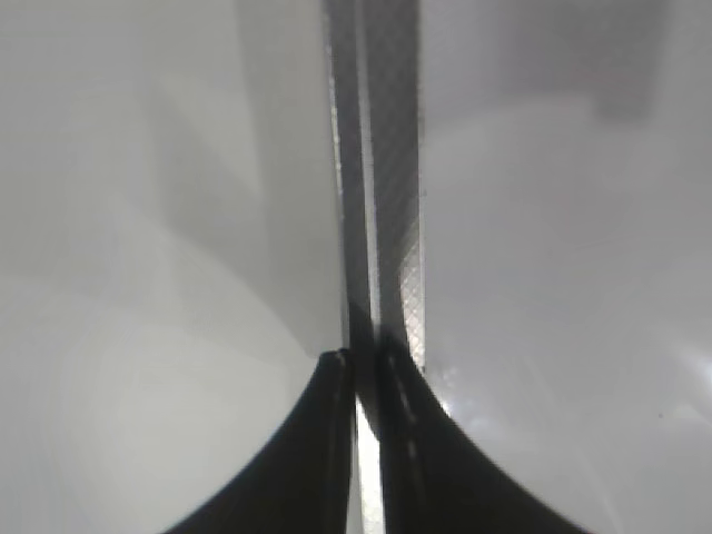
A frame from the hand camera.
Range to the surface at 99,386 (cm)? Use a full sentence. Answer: The surface at 99,386 appears at a camera distance of 12.5 centimetres.
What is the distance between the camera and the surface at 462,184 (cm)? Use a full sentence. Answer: Relative to the camera, the surface at 462,184 sits at a depth of 10.9 centimetres.
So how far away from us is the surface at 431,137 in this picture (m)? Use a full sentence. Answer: The surface at 431,137 is at a depth of 0.105 metres.
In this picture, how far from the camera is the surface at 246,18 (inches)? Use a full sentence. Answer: The camera is separated from the surface at 246,18 by 3.8 inches.
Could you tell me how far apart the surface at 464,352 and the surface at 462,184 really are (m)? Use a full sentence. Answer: distance from the surface at 464,352 to the surface at 462,184 is roughly 0.039 metres
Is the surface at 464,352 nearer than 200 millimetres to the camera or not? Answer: yes
